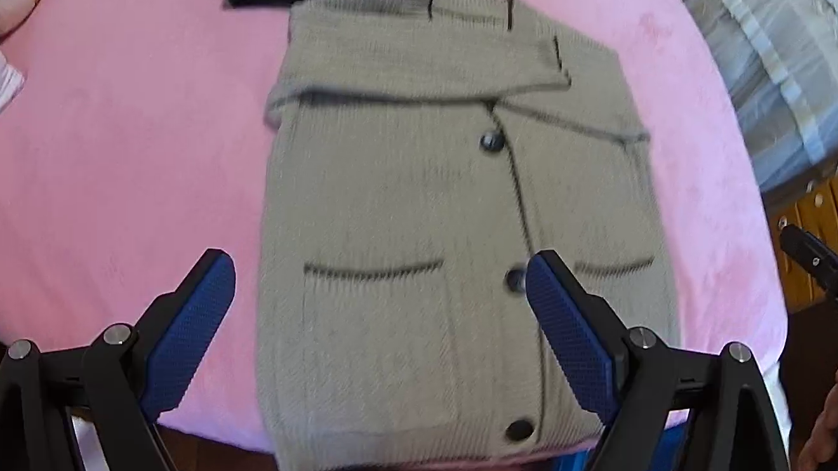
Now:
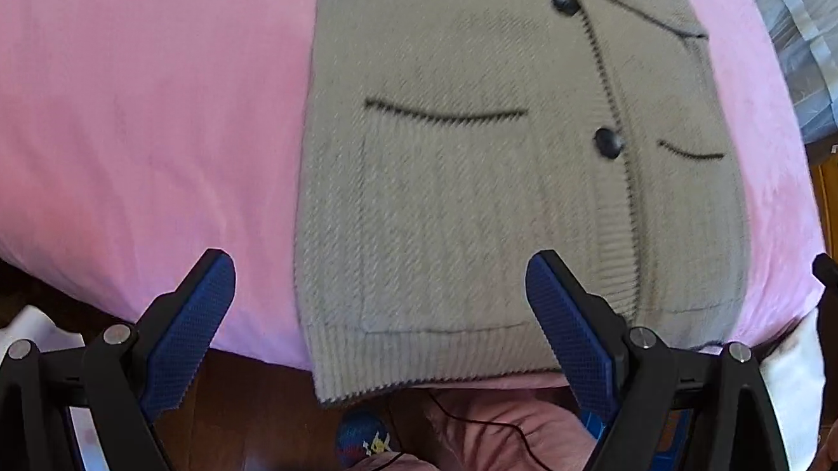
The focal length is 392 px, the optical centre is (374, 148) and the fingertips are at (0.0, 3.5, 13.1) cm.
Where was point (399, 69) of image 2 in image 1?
[333, 234]
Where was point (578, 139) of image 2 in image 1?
[490, 280]
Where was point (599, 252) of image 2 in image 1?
[504, 373]
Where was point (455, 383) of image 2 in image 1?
[389, 466]
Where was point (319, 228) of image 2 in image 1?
[272, 365]
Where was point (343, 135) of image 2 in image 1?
[287, 295]
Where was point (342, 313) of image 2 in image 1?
[293, 422]
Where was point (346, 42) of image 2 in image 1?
[290, 212]
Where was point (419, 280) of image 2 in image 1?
[348, 400]
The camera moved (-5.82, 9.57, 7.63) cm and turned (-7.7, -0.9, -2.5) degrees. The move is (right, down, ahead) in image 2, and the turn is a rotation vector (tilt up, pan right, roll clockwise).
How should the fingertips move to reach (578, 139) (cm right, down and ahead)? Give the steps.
Same point in image 1: (490, 280)
Lens distortion: too large to triangulate
Estimated depth ≈ 30.5 cm
Right of the camera ≈ 17.6 cm
Down from the camera ≈ -0.8 cm
From the fingertips = (right, down, depth) − fingertips = (17.6, -0.8, 30.5) − (0.0, 3.5, 13.1) = (17.6, -4.3, 17.4) cm
Between the fingers? no
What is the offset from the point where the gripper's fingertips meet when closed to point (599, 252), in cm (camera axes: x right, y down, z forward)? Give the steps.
Same point in image 1: (504, 373)
Lens distortion: too large to triangulate
Estimated depth ≈ 27.1 cm
Right of the camera ≈ 18.2 cm
Down from the camera ≈ 8.4 cm
From the fingertips = (right, down, depth) − fingertips = (18.2, 8.4, 27.1) − (0.0, 3.5, 13.1) = (18.2, 4.9, 14.0) cm
Between the fingers? no
